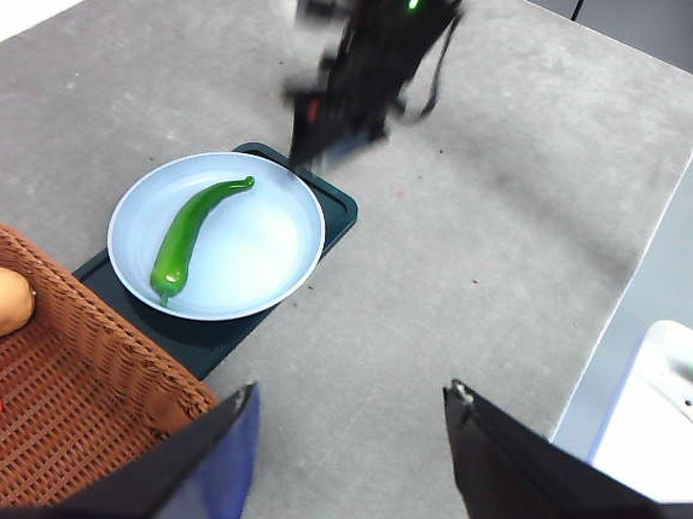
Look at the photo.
Would the test x < width / 2 evaluate to true for the basket at column 92, row 394?
=> yes
Which half of the photo should I crop off to remove the part of the basket at column 92, row 394, right or left?
=> left
